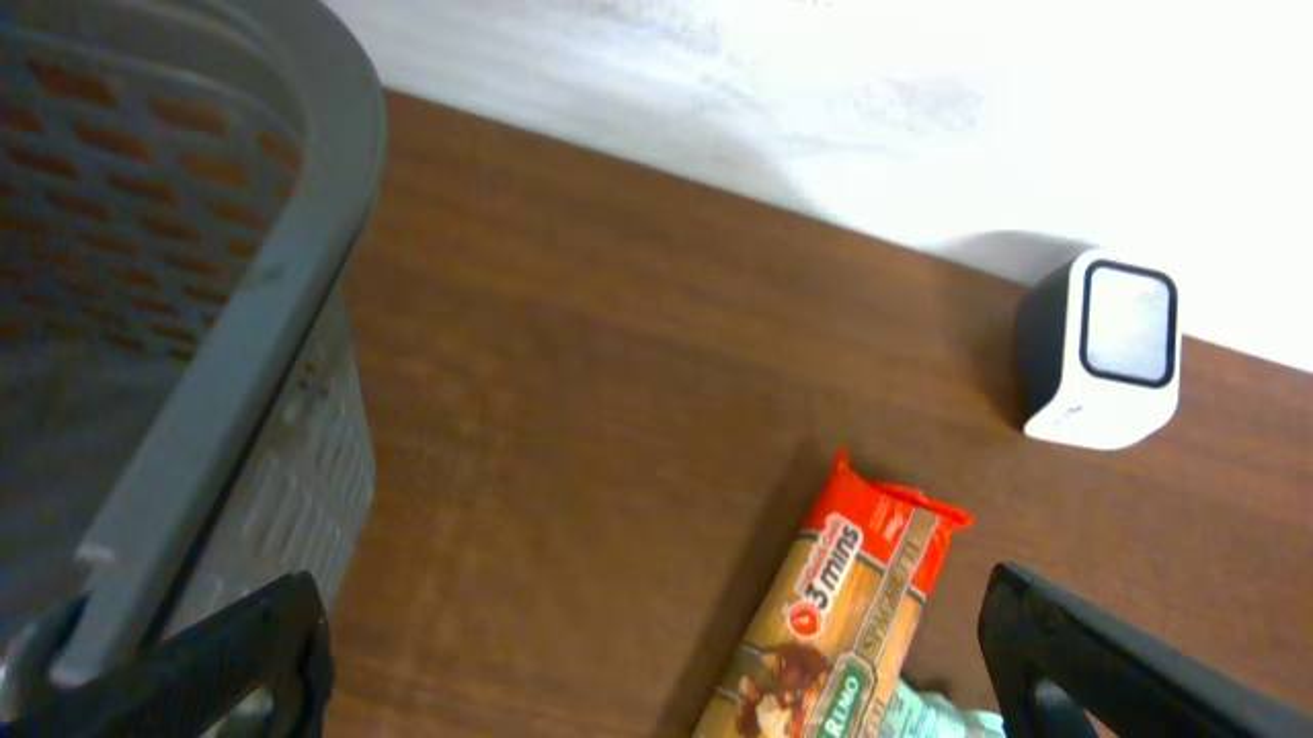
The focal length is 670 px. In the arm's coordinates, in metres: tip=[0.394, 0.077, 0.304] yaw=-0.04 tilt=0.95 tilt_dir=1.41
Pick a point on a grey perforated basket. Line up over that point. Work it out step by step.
Grey perforated basket: pixel (193, 109)
Spot straight below the gripper: (558, 687)
Gap right in the picture ≈ -0.144 m
Gap up in the picture ≈ 0.163 m
Picture right, in the arm's axes = (cos(yaw), sin(yaw)) = (cos(-0.04), sin(-0.04)) = (0.999, -0.040)
Picture up, in the arm's axes = (-sin(yaw), cos(yaw)) = (0.040, 0.999)
Move = gap right · picture right + gap up · picture up = -0.144 · (0.999, -0.040) + 0.163 · (0.040, 0.999) = (-0.137, 0.169) m
New position = tip + move = (0.394, 0.077) + (-0.137, 0.169) = (0.257, 0.246) m
Length of the move = √((-0.137)² + 0.169²) = 0.218 m
Lined up already (within 0.02 m)? 0.218 ≥ 0.02, so no
